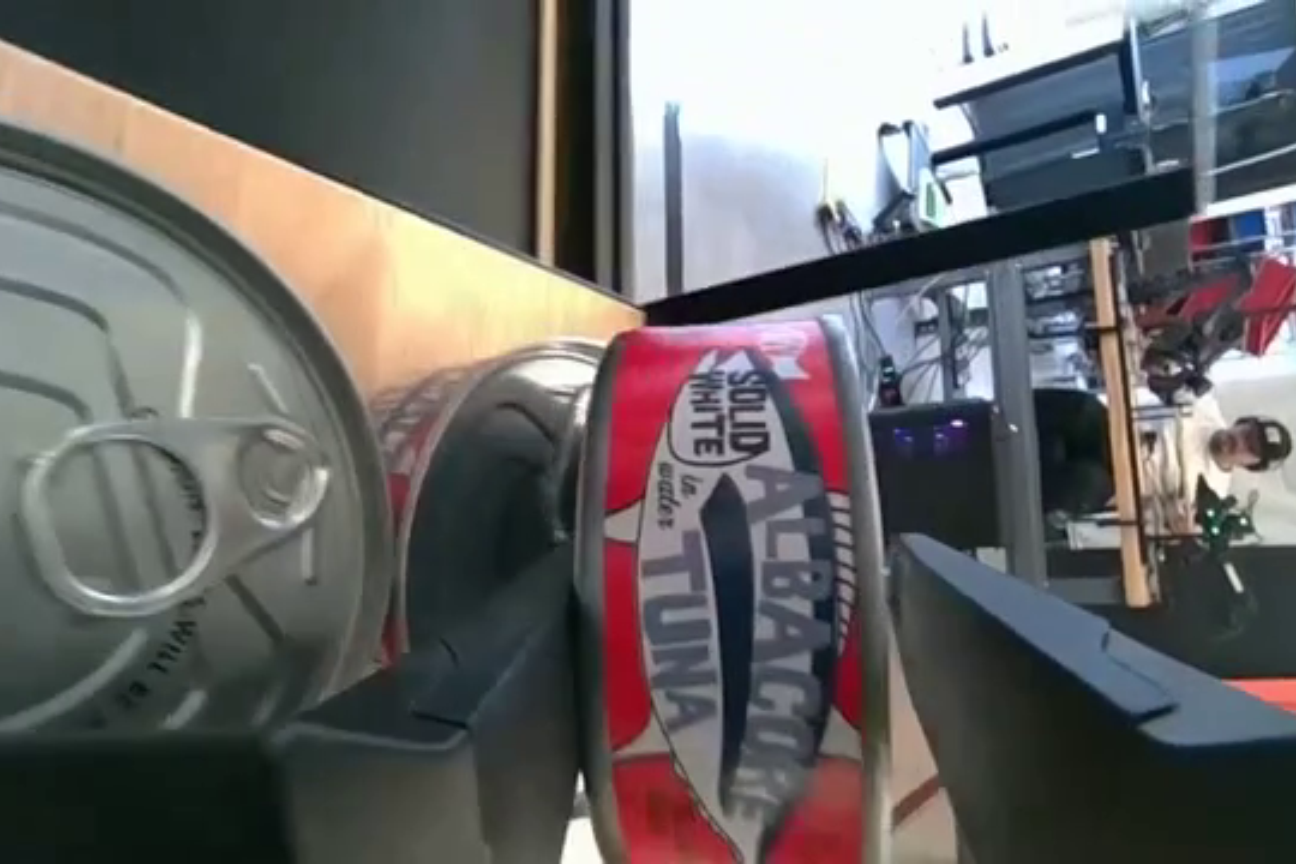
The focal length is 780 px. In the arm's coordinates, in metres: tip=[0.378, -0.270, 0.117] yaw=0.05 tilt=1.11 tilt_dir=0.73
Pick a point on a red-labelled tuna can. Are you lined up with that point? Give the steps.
Red-labelled tuna can: pixel (730, 601)
Spot straight below the gripper: (528, 577)
Error right in the picture ≈ -0.021 m (as if seen from straight overhead; perspective puts the point's pixel right of the landing spot)
Error up in the picture ≈ -0.005 m
Picture right, in the arm's axes = (cos(yaw), sin(yaw)) = (cos(0.05), sin(0.05)) = (0.999, 0.050)
Picture up, in the arm's axes = (-sin(yaw), cos(yaw)) = (-0.050, 0.999)
Move = error right · picture right + error up · picture up = -0.021 · (0.999, 0.050) + (-0.005) · (-0.050, 0.999) = (-0.021, -0.006) m
New position = tip + move = (0.378, -0.270) + (-0.021, -0.006) = (0.357, -0.276) m
Length of the move = √((-0.021)² + (-0.006)²) = 0.022 m
Lined up (within 0.02 m)? 0.022 ≥ 0.02, so no
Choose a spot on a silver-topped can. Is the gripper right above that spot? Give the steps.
Silver-topped can: pixel (142, 483)
Spot straight below the gripper: (528, 577)
Error right in the picture ≈ -0.062 m
Error up in the picture ≈ 0.006 m
Picture right, in the arm's axes = (cos(yaw), sin(yaw)) = (cos(0.05), sin(0.05)) = (0.999, 0.050)
Picture up, in the arm's axes = (-sin(yaw), cos(yaw)) = (-0.050, 0.999)
Move = error right · picture right + error up · picture up = -0.062 · (0.999, 0.050) + 0.006 · (-0.050, 0.999) = (-0.062, 0.003) m
New position = tip + move = (0.378, -0.270) + (-0.062, 0.003) = (0.316, -0.267) m
Length of the move = √((-0.062)² + 0.003²) = 0.062 m
Lined up (within 0.02 m)? 0.062 ≥ 0.02, so no
